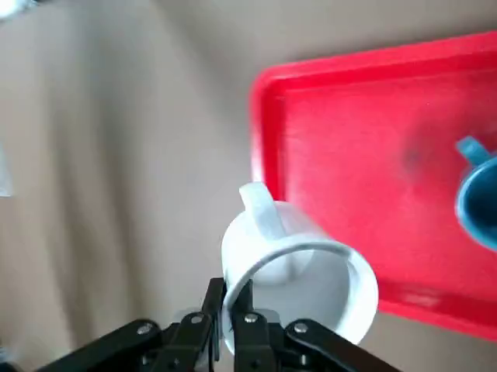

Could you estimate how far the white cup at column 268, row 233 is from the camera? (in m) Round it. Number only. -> 0.14
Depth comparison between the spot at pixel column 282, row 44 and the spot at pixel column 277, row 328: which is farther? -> spot at pixel column 282, row 44
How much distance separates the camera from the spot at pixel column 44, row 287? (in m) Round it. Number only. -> 0.88
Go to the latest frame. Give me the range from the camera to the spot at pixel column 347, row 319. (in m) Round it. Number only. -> 0.16
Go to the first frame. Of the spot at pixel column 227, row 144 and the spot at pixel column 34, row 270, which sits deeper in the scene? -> spot at pixel column 34, row 270
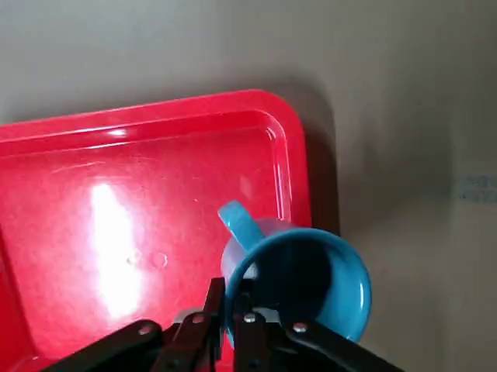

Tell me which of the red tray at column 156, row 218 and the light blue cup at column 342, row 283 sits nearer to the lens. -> light blue cup
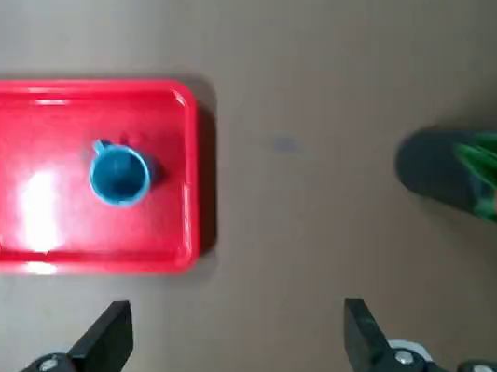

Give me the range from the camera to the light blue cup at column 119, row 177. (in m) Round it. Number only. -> 0.51
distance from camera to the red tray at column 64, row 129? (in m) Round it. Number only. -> 0.52
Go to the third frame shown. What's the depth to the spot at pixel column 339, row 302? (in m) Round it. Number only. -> 0.54
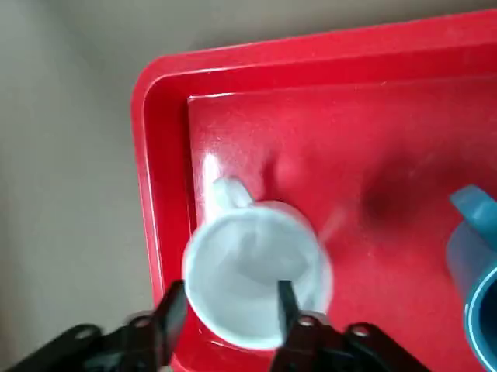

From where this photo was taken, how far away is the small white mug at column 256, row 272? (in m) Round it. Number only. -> 0.20
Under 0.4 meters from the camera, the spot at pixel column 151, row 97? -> Yes.
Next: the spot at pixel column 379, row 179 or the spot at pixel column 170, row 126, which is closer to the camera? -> spot at pixel column 379, row 179
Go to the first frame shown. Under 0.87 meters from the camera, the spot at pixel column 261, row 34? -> Yes.
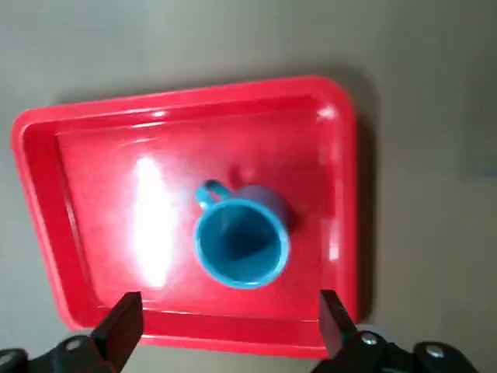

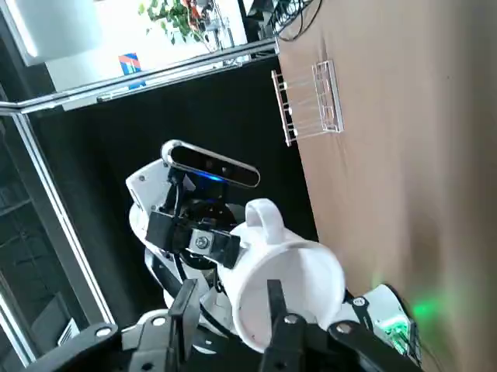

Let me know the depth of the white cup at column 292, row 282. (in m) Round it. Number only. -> 0.20
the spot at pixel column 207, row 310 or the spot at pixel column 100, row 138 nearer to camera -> spot at pixel column 207, row 310
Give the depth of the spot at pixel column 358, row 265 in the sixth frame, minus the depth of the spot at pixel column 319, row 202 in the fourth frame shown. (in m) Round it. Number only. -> 0.99
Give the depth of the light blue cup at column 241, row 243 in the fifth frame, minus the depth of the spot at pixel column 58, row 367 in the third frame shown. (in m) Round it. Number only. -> 0.20
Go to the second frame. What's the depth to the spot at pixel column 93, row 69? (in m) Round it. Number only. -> 0.26
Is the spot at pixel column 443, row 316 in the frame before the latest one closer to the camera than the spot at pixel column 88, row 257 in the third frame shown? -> Yes.
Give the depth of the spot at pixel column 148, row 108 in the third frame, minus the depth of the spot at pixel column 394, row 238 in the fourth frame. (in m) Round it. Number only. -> 0.32
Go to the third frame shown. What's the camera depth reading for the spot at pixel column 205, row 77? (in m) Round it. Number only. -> 0.50
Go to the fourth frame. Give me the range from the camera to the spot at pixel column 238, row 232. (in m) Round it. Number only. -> 0.20
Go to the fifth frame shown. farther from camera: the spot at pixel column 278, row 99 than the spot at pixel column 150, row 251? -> No.
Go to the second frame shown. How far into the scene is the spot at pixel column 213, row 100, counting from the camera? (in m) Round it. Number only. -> 0.21
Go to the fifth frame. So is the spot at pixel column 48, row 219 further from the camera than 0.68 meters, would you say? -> No.
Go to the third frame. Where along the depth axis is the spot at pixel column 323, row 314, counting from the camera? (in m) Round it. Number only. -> 0.55
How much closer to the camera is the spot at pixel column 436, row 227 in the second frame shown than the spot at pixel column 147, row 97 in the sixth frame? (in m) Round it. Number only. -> 1.22
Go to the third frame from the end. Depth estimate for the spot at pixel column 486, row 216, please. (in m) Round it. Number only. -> 0.13
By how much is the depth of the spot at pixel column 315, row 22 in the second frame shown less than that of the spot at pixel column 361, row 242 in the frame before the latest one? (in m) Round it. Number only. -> 0.08
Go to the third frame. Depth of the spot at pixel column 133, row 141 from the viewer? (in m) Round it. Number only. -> 0.52
